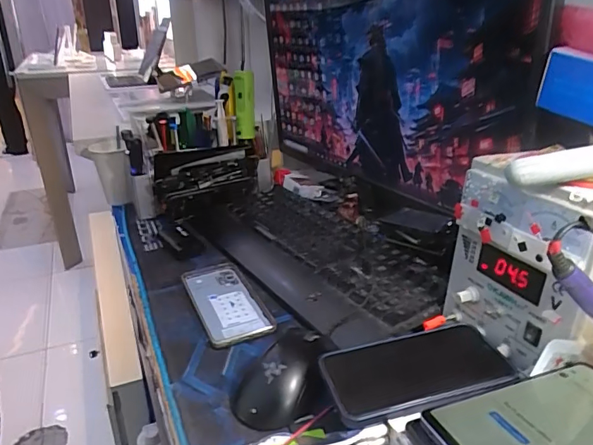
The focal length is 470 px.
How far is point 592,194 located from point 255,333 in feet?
1.167

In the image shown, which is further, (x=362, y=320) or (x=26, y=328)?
(x=26, y=328)

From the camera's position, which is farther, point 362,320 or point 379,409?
point 362,320

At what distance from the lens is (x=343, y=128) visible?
80.7 cm

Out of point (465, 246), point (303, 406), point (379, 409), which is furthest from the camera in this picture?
point (465, 246)

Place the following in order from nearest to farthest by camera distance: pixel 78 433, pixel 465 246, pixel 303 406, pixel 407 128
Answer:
pixel 303 406 < pixel 465 246 < pixel 407 128 < pixel 78 433

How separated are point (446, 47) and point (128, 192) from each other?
622 mm

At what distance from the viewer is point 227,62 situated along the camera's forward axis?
220.8 centimetres

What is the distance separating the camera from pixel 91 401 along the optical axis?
1.839 m

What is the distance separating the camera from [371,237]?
671mm

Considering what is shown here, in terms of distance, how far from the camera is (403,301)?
54.0 centimetres

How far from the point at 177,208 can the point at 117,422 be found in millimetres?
739

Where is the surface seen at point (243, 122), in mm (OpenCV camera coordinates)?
(-100, -189, 885)

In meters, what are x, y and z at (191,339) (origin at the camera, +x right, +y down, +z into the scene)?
(-0.118, 0.132, 0.528)

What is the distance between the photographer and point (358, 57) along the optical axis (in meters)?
0.739

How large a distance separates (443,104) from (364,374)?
1.226ft

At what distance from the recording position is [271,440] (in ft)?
1.331

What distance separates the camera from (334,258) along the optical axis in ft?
2.098

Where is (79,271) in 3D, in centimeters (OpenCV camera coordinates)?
(-113.1, 25.5, 244.6)

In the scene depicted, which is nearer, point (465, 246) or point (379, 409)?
point (379, 409)

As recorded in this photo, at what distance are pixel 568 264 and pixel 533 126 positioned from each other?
24.9 cm

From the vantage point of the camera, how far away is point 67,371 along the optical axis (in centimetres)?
184.5

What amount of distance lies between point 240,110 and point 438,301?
1.799 feet
